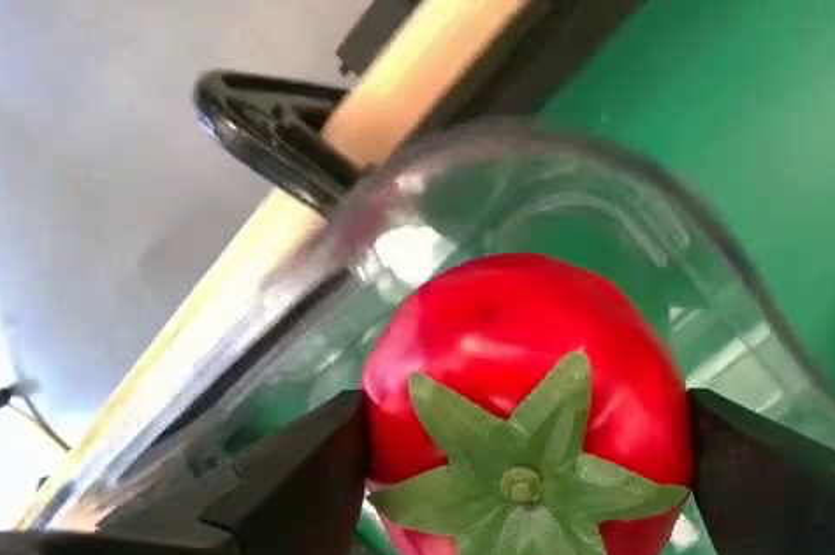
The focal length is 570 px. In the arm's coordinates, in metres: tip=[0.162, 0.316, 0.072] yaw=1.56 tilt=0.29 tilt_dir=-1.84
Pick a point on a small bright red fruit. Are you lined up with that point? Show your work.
Small bright red fruit: at (526, 438)
Going straight down, the gripper lands at: (531, 420)
Gap right in the image ~ 0.004 m
Gap up in the image ~ 0.006 m, after correcting for the viewing angle (in raw pixels, the point is below the landing spot)
Image right, in the arm's axes = (cos(yaw), sin(yaw)) = (cos(1.56), sin(1.56)) = (0.011, 1.000)
Image up, in the arm's axes = (-sin(yaw), cos(yaw)) = (-1.000, 0.011)
Move = gap right * image right + gap up * image up = 0.004 * (0.011, 1.000) + 0.006 * (-1.000, 0.011) = (-0.006, 0.004) m
Target = tip + move = (0.162, 0.316) + (-0.006, 0.004) = (0.156, 0.320) m
Distance to move = sqrt((-0.006)**2 + 0.004**2) = 0.007 m
Lined up (within 0.02 m)? 0.007 < 0.02, so yes
